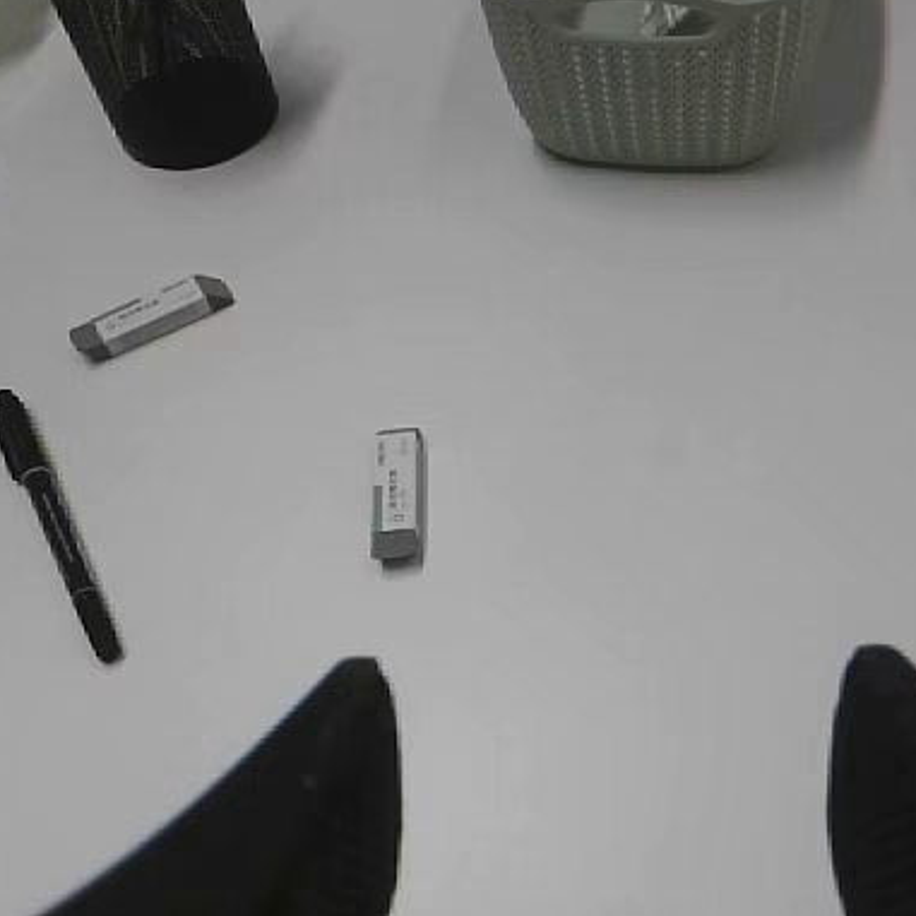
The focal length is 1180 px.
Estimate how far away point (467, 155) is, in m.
0.543
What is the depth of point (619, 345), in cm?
46.8
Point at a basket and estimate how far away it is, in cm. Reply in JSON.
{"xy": [607, 87], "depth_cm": 48.6}
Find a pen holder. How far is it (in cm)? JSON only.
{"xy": [162, 37], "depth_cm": 51.2}
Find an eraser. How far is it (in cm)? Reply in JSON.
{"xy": [195, 296], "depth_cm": 48.6}
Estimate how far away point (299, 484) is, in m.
0.437
